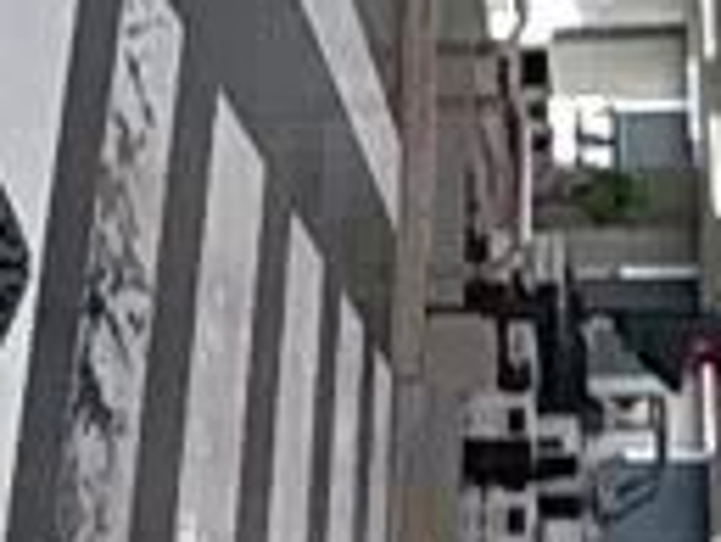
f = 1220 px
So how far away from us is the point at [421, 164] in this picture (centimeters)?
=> approximately 714.5 cm
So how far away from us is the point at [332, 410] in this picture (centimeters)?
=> approximately 511.8 cm
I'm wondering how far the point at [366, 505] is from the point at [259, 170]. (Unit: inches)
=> approximately 90.0 in
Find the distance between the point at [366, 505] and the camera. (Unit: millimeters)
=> approximately 5759 mm
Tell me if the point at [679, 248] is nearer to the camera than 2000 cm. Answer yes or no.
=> yes
